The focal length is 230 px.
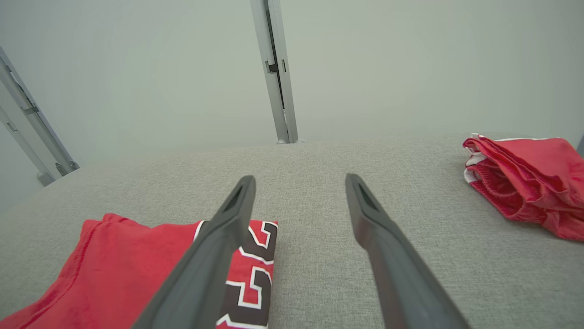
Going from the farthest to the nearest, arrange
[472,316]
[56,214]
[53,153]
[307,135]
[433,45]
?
[53,153]
[307,135]
[433,45]
[56,214]
[472,316]

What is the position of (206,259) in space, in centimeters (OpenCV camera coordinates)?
(-2.5, 2.8, 6.5)

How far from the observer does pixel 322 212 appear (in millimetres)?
271

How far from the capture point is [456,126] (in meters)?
0.69

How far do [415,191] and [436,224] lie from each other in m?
0.06

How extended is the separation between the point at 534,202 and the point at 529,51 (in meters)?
0.66

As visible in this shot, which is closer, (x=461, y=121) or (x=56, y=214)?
(x=56, y=214)

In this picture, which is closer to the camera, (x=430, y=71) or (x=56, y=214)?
(x=56, y=214)

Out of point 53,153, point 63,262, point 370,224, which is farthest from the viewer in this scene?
point 53,153

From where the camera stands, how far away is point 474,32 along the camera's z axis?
0.57 m

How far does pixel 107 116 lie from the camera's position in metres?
0.87

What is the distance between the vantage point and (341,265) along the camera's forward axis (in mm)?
211

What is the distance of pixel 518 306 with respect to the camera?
0.16 metres

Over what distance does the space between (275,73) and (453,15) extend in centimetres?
49.9

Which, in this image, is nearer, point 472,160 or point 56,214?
point 472,160

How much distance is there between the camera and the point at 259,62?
27.18 inches

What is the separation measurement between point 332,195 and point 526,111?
763 mm

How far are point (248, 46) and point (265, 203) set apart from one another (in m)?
0.56

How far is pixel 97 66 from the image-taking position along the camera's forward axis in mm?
769

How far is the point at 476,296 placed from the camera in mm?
172

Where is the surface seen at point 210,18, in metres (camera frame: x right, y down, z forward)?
(-0.239, -0.417, 0.649)

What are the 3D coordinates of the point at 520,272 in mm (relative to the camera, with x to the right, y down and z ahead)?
(194, 94, 181)

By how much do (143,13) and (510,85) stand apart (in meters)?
1.10
